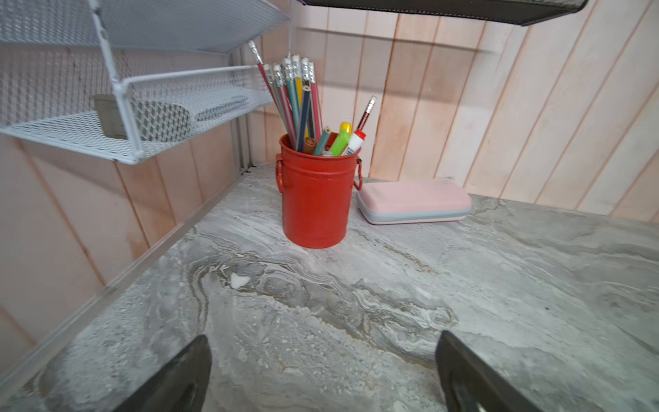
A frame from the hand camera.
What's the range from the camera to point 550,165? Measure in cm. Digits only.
42.9
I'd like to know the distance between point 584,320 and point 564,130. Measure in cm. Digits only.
32.6
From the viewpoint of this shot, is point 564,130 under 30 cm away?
nope
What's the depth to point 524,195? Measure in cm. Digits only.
45.9
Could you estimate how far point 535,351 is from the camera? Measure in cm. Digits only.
20.6
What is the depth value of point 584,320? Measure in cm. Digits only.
23.6
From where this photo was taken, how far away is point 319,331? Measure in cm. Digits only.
20.5
